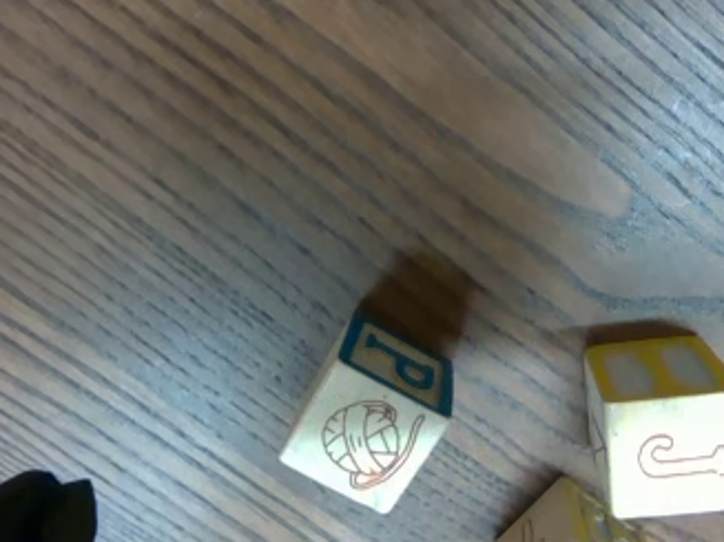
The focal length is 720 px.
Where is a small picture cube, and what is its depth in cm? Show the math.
Position in the image: (370, 423)
Edge pixels: (334, 490), (411, 345)
Size in pixels = sqrt((411 - 334)**2 + (490 - 345)**2) = 164 px
Actual size ~ 3.9 cm
Distance from the camera = focal length * actual size / size in pixels = 720 * 3.9 / 164 = 17.1 cm
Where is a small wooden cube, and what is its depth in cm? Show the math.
Position in the image: (663, 386)
Edge pixels: (659, 338), (673, 515)
Size in pixels = sqrt((673 - 659)**2 + (515 - 338)**2) = 178 px
Actual size ~ 4.1 cm
Distance from the camera = focal length * actual size / size in pixels = 720 * 4.1 / 178 = 16.6 cm
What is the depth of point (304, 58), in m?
0.169
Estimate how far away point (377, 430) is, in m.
0.162
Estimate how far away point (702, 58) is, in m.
0.163
